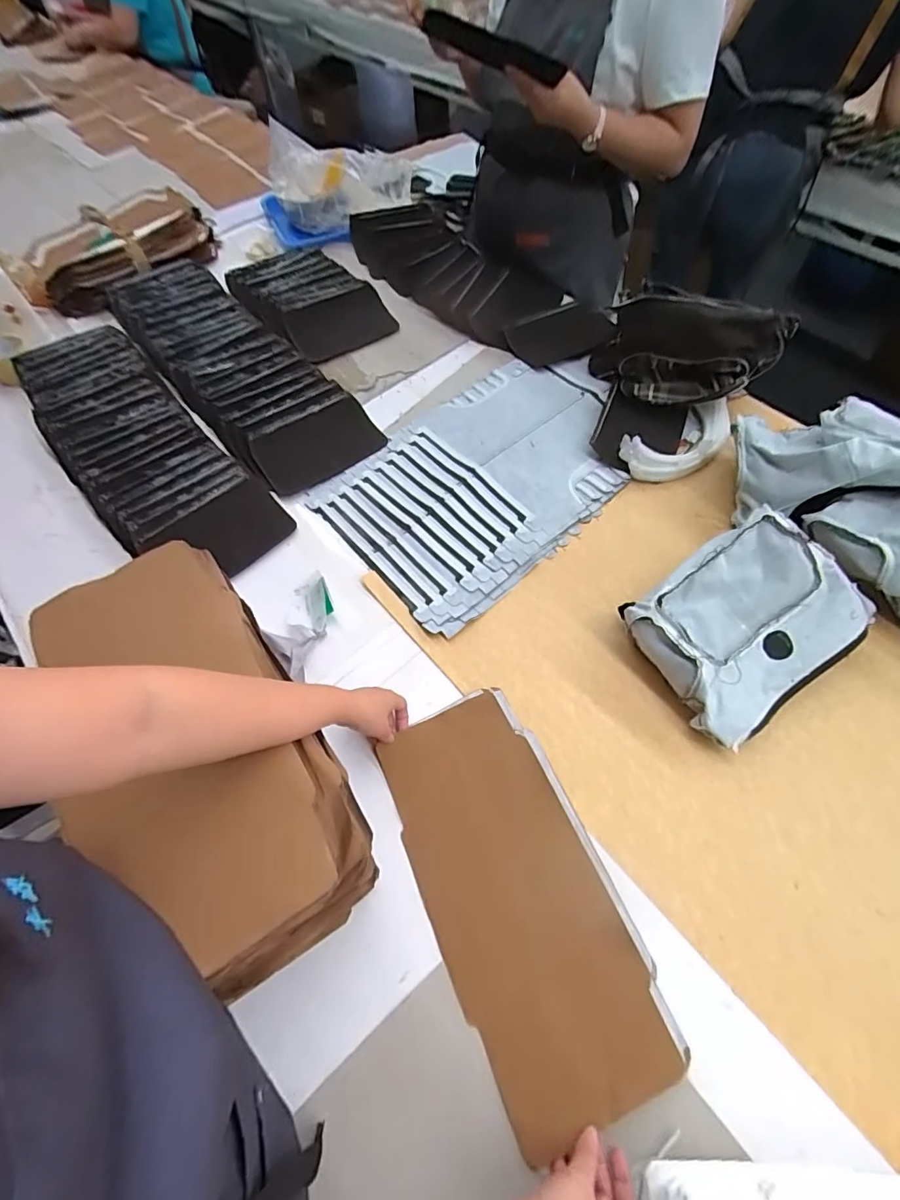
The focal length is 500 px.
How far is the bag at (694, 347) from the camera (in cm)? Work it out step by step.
Edges: (613, 320), (786, 350)
Real span ≈ 30.7 cm
Apparent span = √((786 − 613)² + (350 − 320)²) = 176 px
Distance = focal length × real span ÷ apparent span = 500 × 30.7 ÷ 176 = 87.2 cm
